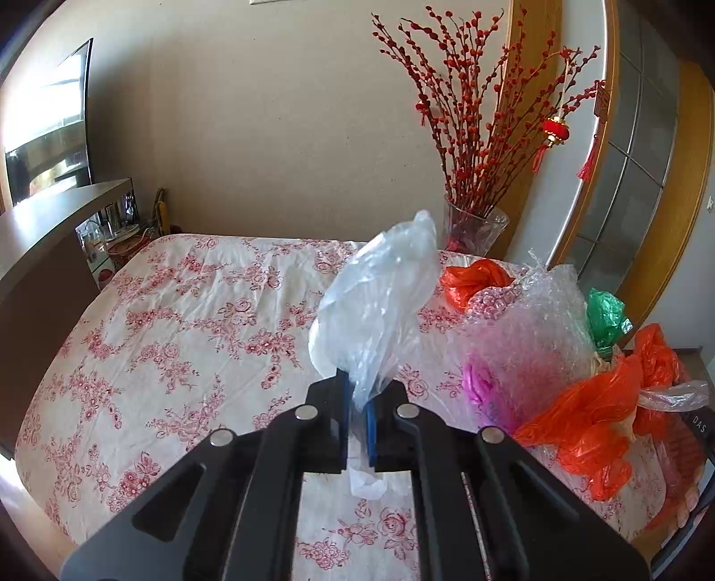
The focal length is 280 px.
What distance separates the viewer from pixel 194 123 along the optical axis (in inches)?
23.19

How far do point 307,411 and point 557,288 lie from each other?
0.217m

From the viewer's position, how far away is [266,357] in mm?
207

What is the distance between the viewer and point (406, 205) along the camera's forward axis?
2.406 feet

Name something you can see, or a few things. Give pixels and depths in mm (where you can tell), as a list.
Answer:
- clear plastic bag (380, 295)
- glass vase (474, 228)
- pink bag (478, 385): 175 mm
- dark cabinet (40, 268)
- table (179, 313): 226 mm

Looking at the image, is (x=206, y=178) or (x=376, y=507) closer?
(x=376, y=507)

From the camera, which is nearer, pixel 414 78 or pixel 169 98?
pixel 414 78

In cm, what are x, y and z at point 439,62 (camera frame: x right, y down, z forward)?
(19.9, -54.6, 46.1)

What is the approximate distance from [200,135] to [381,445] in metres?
0.874

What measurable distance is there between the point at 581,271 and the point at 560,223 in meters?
0.711

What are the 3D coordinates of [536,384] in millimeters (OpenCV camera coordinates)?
(128, 66, 156)

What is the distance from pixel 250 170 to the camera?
0.690 metres

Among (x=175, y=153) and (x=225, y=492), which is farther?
(x=175, y=153)

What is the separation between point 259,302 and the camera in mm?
251

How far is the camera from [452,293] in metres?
0.266

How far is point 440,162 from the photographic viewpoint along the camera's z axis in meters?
0.645

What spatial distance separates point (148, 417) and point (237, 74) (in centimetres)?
77.9

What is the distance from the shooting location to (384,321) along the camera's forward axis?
99 mm
